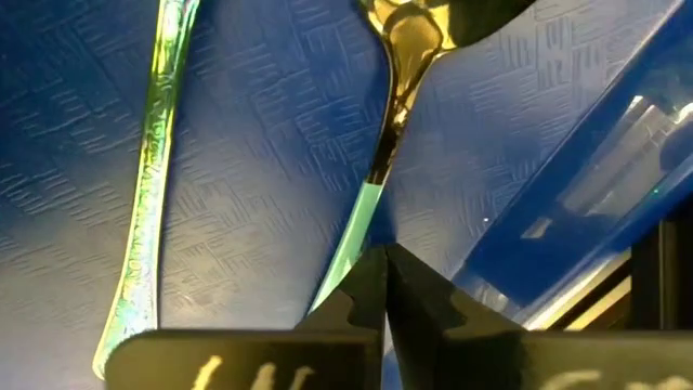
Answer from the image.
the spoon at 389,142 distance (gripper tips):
4 centimetres
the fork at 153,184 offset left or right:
6 centimetres left
